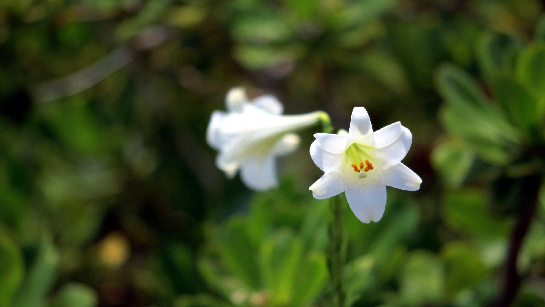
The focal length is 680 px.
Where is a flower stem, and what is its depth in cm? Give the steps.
Position in the image: (337, 254)
Opposite edges: (336, 197), (338, 306)
Apparent size = √((338 - 336)² + (306 - 197)²) = 109 px
Real size ≈ 12.0 cm
Distance from the camera = focal length × real size / apparent size = 680 × 12.0 / 109 = 74.9 cm
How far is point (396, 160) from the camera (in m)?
0.79
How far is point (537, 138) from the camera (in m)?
1.02
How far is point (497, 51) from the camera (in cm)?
109.2
